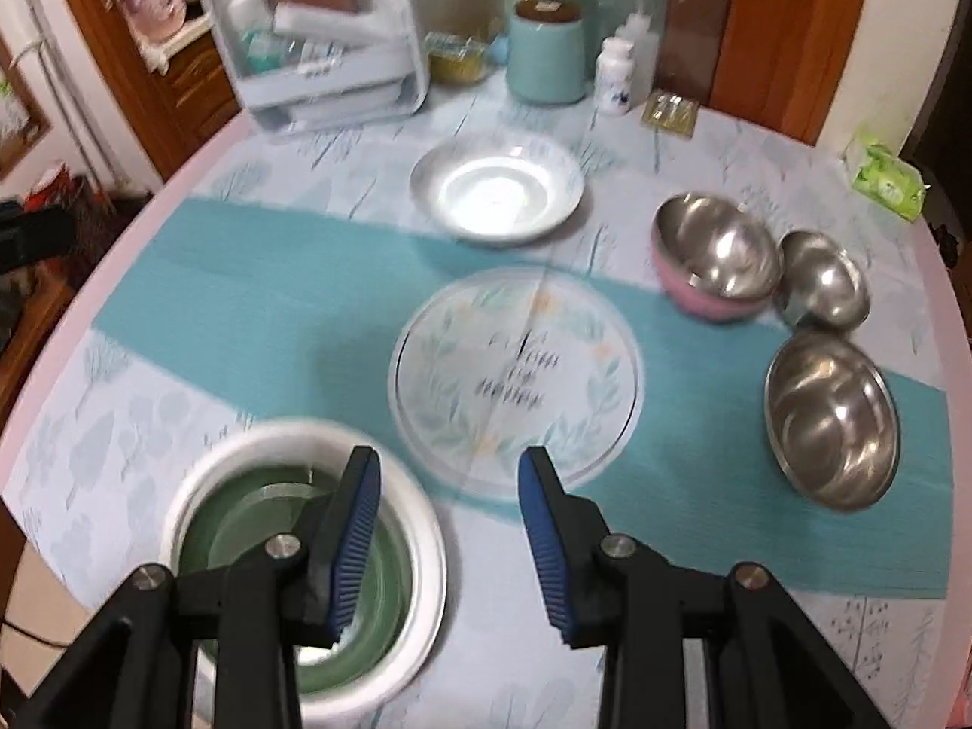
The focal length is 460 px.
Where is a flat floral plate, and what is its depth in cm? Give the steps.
Position in the image: (515, 370)
Opposite edges: (392, 415), (639, 349)
Size in pixels = sqrt((639 - 392)^2 + (415 - 349)^2) = 256 px
Real size ≈ 20.7 cm
Distance from the camera = focal length * real size / size in pixels = 460 * 20.7 / 256 = 37.2 cm
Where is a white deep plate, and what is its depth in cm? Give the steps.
Position in the image: (498, 190)
Opposite edges: (410, 187), (586, 187)
Size in pixels = 586 - 410 = 176 px
Real size ≈ 17.9 cm
Distance from the camera = focal length * real size / size in pixels = 460 * 17.9 / 176 = 46.8 cm
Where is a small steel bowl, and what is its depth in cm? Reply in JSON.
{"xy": [824, 276], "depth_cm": 32.7}
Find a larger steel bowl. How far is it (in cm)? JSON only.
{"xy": [831, 416], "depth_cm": 28.9}
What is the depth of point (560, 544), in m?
0.082
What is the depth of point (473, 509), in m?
0.306
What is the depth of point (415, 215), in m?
0.463
